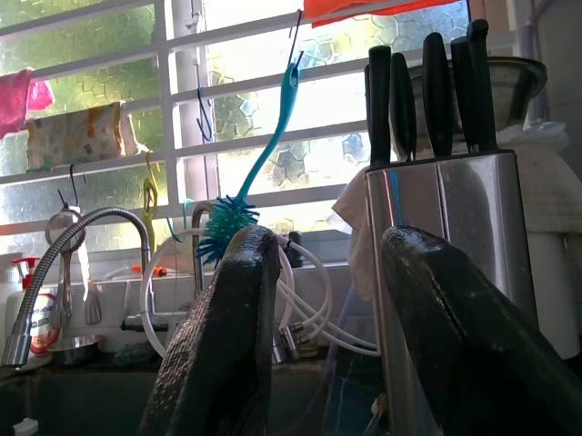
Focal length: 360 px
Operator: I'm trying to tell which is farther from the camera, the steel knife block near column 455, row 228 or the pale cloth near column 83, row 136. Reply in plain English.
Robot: When the steel knife block near column 455, row 228 and the pale cloth near column 83, row 136 are compared by camera distance, the farther is the pale cloth.
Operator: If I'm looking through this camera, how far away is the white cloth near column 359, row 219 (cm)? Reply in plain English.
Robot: The camera sees the white cloth near column 359, row 219 at a depth of 45.0 centimeters.
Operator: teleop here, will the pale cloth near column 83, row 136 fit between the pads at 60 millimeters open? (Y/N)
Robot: N
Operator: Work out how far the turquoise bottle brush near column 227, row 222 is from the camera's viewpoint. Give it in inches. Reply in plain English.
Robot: Looking through the camera, the turquoise bottle brush near column 227, row 222 is about 16.9 inches away.
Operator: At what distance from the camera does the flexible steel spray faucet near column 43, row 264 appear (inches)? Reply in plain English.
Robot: The distance between the lens and the flexible steel spray faucet near column 43, row 264 is 18.5 inches.
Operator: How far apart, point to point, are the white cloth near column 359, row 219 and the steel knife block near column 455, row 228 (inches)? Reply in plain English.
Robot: The white cloth near column 359, row 219 and the steel knife block near column 455, row 228 are 7.7 inches apart.
